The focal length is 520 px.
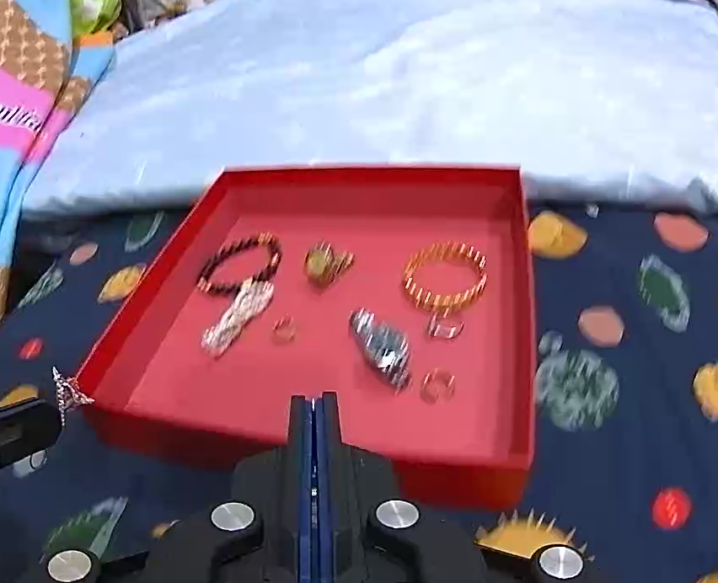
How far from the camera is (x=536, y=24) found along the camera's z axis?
68.8cm

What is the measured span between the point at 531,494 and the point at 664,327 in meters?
0.15

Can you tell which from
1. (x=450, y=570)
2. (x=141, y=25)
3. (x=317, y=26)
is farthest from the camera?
(x=141, y=25)

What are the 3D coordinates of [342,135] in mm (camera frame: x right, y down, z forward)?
(-14, -142, 461)

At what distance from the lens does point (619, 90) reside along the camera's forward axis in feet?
1.62

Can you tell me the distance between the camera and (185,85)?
2.024 feet

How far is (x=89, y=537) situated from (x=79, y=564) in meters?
0.22

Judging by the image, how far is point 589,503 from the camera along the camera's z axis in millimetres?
224

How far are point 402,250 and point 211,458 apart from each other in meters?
0.20

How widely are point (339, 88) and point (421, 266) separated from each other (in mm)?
280

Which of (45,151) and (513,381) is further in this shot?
(45,151)

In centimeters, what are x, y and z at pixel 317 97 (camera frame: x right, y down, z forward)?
(-4.2, -20.8, 53.2)

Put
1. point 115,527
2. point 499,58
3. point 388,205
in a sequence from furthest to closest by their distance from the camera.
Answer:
point 499,58
point 388,205
point 115,527

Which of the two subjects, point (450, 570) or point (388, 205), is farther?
point (388, 205)

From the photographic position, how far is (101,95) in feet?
2.16

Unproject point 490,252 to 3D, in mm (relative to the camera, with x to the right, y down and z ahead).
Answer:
(95, -28, 369)

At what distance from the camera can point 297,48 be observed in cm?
67.7

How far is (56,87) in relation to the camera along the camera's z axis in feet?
1.95

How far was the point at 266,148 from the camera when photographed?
45.9 centimetres

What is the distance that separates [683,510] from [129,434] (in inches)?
11.63

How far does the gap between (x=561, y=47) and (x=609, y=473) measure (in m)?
0.58

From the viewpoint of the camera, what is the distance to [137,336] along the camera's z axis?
31.4 cm

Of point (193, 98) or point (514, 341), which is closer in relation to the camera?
point (514, 341)
